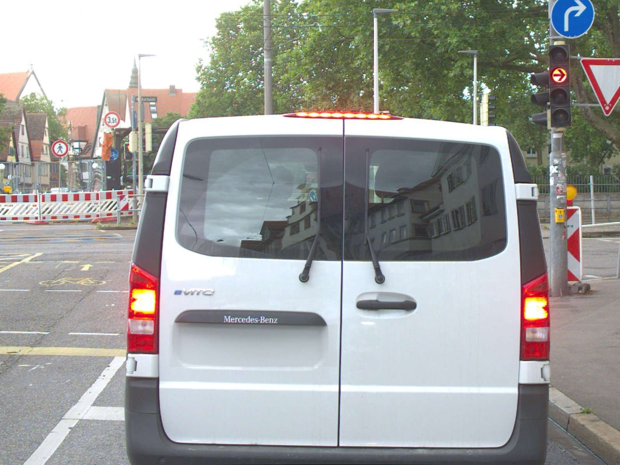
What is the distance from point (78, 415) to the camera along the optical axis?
9.04m

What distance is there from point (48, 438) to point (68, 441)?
18 cm

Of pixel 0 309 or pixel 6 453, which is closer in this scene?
pixel 6 453

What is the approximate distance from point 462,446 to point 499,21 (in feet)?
123

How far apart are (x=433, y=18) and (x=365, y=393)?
37670mm

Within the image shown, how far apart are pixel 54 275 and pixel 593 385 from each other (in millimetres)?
12172

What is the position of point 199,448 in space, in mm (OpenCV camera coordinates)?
(-455, 879, 5455)

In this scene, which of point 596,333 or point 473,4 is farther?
point 473,4

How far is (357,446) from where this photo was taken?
5.43m

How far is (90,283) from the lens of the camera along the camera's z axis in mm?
19268

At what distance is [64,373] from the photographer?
10.9 meters

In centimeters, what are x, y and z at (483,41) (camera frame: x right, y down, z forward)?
(543, -594, 4159)

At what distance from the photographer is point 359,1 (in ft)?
147

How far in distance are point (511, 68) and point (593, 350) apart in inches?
1491

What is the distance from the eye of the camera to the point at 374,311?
5475 mm

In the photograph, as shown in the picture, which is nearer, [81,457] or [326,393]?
[326,393]

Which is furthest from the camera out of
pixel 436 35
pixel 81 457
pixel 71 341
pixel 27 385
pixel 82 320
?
pixel 436 35

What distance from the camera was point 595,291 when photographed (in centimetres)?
1796

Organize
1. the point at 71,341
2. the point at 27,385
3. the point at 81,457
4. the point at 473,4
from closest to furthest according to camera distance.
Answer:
the point at 81,457
the point at 27,385
the point at 71,341
the point at 473,4

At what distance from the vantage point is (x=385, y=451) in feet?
18.0

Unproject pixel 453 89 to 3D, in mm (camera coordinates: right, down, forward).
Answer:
(5328, -5284, 49355)

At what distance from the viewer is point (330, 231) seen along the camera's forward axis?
5506mm

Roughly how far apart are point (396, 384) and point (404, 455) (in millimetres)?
307
